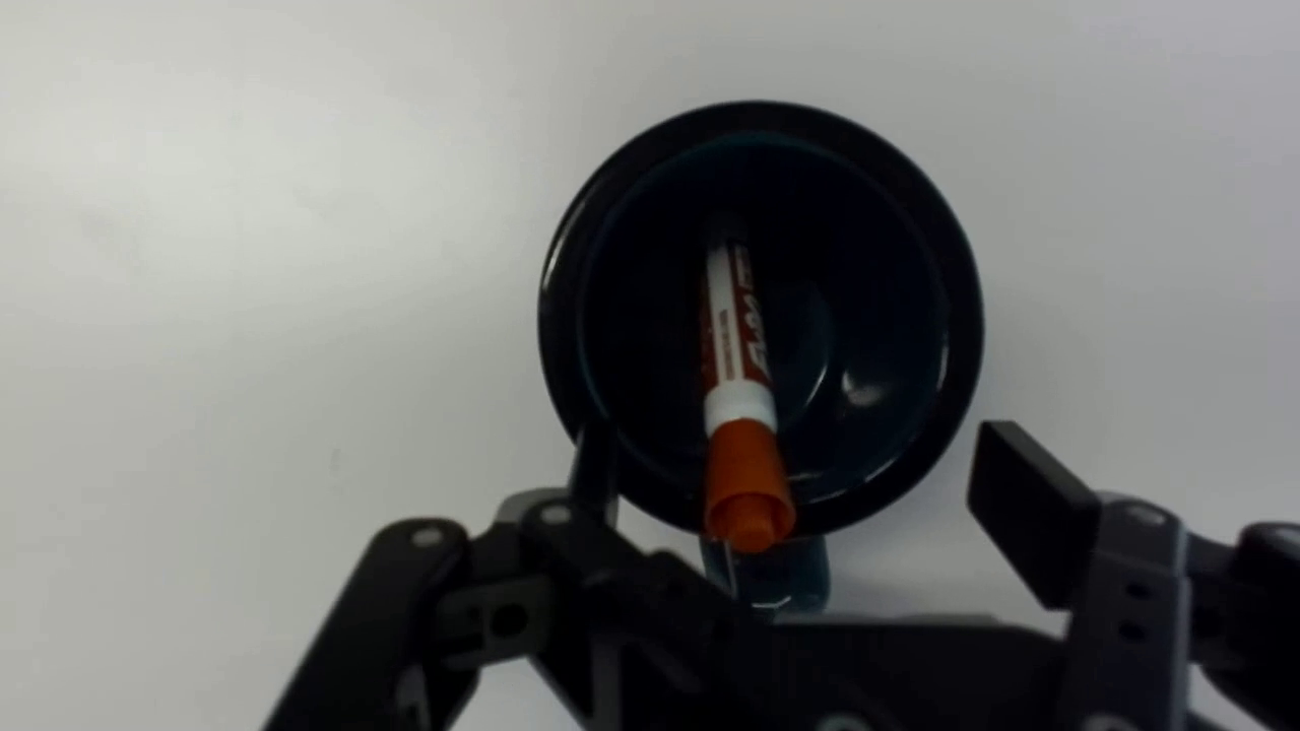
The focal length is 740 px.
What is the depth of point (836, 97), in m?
0.263
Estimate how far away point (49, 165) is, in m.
0.243
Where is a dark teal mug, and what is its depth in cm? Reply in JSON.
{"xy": [964, 304], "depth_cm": 17.2}
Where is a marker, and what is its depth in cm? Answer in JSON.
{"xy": [738, 335], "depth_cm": 18.6}
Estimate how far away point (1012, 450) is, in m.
0.144
